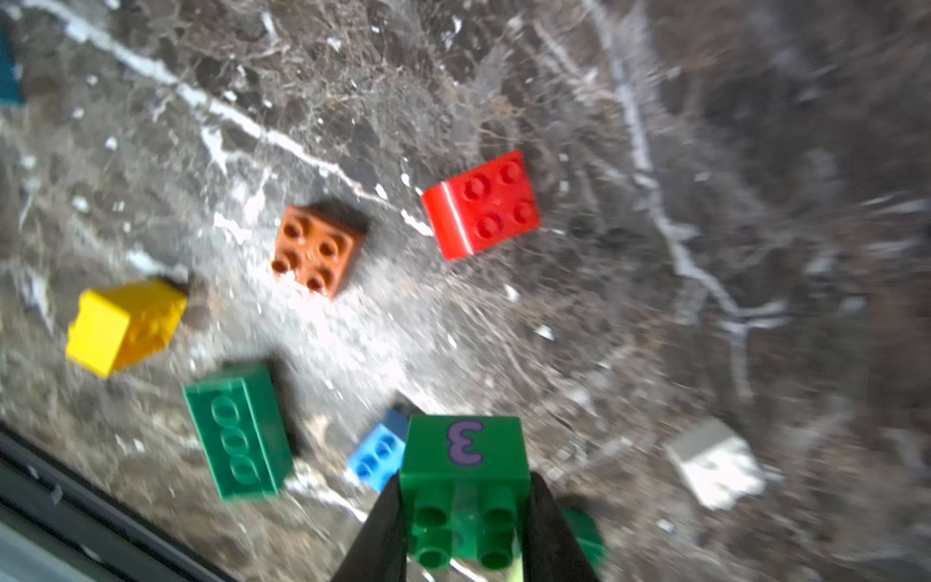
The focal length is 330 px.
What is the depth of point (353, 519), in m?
0.207
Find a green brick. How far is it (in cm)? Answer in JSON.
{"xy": [231, 401], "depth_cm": 16.2}
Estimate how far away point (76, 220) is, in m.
0.161
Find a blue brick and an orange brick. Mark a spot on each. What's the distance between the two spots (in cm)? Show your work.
Blue brick: pixel (376, 459), depth ≈ 17.1 cm
Orange brick: pixel (315, 245), depth ≈ 14.4 cm
Offset in the image plane ≈ 10.2 cm
Depth offset = 17.1 - 14.4 = 2.7 cm
Total distance = √(offset in the image plane² + depth offset²) = √(10.2² + 2.7²) = 10.6 cm
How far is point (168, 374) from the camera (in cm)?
18.2
